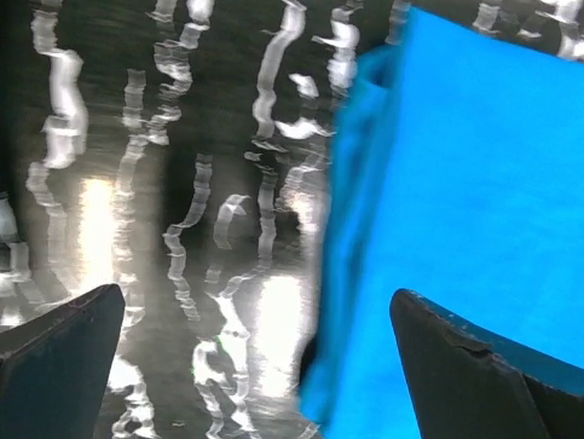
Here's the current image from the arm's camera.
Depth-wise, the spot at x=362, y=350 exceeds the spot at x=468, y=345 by 11.4 centimeters.
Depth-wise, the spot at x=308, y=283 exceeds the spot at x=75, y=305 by 12.1 centimeters.
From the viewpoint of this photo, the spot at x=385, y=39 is 23.1 centimeters away.
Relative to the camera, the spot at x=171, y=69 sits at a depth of 21.6 centimeters.
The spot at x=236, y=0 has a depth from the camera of 21.7 centimeters.
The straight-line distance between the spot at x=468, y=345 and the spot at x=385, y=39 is 17.3 centimeters.
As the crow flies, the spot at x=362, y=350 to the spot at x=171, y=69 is 15.5 centimeters.
